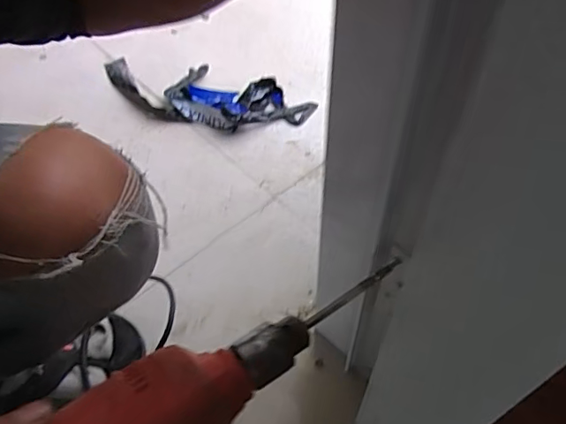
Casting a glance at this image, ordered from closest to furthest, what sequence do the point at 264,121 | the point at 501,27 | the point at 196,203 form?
the point at 501,27 < the point at 196,203 < the point at 264,121

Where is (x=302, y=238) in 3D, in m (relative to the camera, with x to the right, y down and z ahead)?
(0.027, 0.037, 0.702)

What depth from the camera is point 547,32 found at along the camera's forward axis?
264 millimetres

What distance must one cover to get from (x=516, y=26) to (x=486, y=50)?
0.071ft

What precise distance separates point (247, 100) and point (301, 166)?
0.17 m

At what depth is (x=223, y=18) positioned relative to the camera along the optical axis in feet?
3.22

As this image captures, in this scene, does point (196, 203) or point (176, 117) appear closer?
point (196, 203)

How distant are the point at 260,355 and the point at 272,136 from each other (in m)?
0.56

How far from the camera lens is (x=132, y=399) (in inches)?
10.80

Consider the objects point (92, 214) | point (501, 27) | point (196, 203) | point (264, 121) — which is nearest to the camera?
point (501, 27)

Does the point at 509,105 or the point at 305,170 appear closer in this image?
the point at 509,105

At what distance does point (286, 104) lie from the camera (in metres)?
0.84

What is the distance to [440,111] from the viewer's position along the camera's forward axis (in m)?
0.33

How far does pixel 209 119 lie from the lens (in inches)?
32.70

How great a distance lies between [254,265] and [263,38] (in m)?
0.47

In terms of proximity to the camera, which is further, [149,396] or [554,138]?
[554,138]

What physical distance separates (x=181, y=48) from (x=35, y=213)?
2.503 feet

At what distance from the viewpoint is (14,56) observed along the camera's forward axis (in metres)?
0.98

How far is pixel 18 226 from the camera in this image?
28.5cm

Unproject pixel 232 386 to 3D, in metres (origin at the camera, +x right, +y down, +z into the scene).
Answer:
(-0.029, 0.100, 0.289)

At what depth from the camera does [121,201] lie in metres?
0.32

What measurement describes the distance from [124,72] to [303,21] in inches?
13.03

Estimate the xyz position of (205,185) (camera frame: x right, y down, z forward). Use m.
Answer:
(-0.114, -0.039, 0.765)
